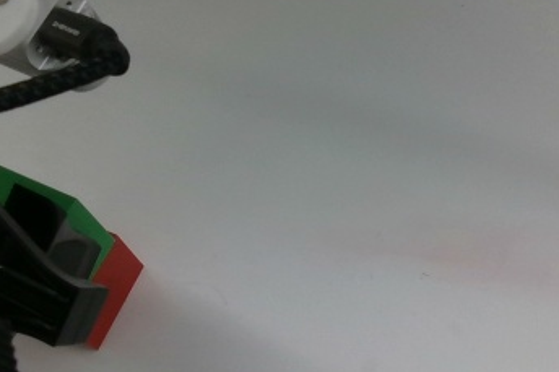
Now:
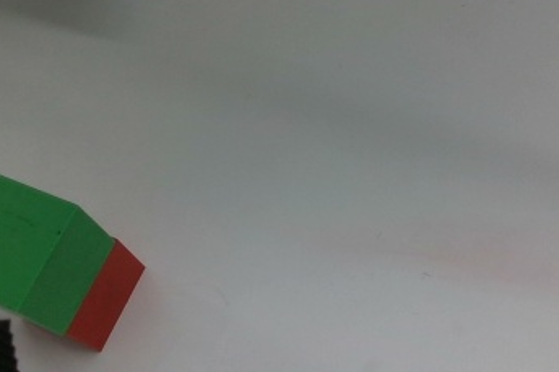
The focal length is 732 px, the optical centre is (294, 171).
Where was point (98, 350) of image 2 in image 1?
[95, 347]
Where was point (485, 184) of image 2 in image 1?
[484, 183]
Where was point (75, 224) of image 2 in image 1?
[74, 220]
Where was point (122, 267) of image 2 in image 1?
[121, 265]
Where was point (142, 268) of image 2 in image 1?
[140, 267]
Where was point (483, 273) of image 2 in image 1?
[482, 272]
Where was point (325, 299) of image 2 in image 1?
[324, 297]
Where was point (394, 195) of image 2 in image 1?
[393, 194]
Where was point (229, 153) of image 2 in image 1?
[229, 151]
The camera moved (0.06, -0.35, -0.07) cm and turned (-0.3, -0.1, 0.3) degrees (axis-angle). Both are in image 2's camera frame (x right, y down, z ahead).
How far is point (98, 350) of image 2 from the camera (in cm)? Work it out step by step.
In image 1: (95, 347)
Lens distortion: small
Without the rotation = (95, 347) rotated by (0.3, 0.1, -0.3) degrees = (98, 344)
Parallax in y = 344 - 350 = -6 px, too small to triangulate
Depth by eye ≈ 38.7 cm
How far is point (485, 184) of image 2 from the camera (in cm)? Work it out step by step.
In image 1: (484, 183)
Lens distortion: small
Without the rotation = (484, 183) rotated by (0.3, 0.1, -0.3) degrees = (485, 178)
Parallax in y = 178 - 184 = -6 px, too small to triangulate
Depth by eye ≈ 41.1 cm
